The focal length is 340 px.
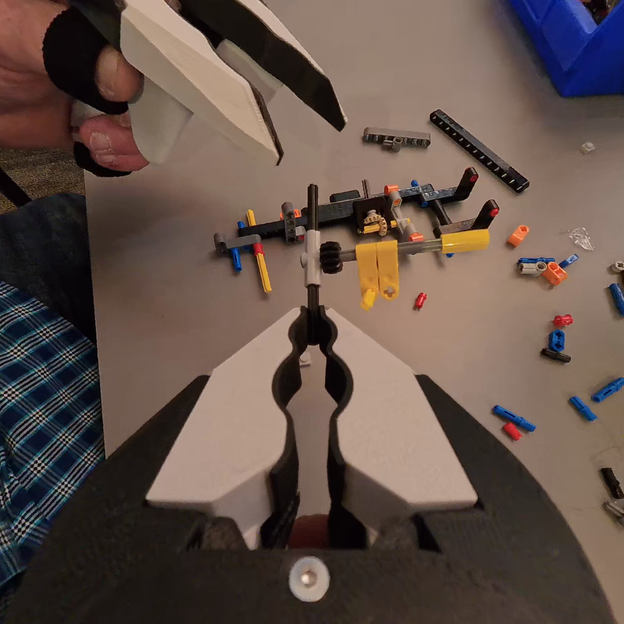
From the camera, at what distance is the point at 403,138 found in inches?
11.60

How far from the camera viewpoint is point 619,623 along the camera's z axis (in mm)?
156

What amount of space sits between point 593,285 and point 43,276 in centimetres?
39.5

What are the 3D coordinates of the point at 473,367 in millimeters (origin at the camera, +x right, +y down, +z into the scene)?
(103, 37, 215)

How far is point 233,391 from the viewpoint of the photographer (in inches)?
3.42

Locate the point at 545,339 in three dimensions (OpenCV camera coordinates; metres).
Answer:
(0.155, 0.020, 0.225)

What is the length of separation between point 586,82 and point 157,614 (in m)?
0.445

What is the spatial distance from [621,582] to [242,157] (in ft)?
1.194

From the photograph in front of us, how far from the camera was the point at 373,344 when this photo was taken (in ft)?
0.350

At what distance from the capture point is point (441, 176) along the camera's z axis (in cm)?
28.7

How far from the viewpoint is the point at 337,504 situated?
176mm

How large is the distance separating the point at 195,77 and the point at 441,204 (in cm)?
20.2

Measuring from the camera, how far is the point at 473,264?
0.250 meters

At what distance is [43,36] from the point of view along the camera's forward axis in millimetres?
145

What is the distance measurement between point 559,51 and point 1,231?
47.2 cm

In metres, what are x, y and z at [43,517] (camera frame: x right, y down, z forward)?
(-0.146, 0.113, 0.177)

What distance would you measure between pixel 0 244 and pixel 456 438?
0.328m

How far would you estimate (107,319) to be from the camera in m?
0.224
